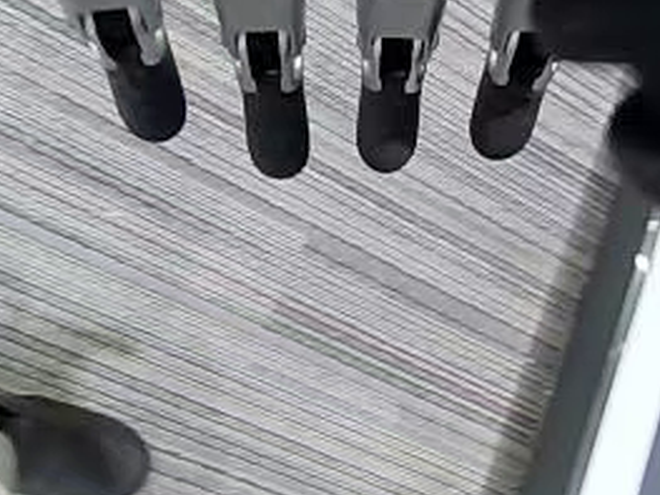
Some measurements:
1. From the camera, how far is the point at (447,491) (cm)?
60.8
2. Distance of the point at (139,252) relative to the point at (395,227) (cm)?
20.0
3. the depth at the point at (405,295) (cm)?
62.3
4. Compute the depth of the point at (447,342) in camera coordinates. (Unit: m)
0.627
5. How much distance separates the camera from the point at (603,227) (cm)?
69.0
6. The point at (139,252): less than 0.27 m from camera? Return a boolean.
False
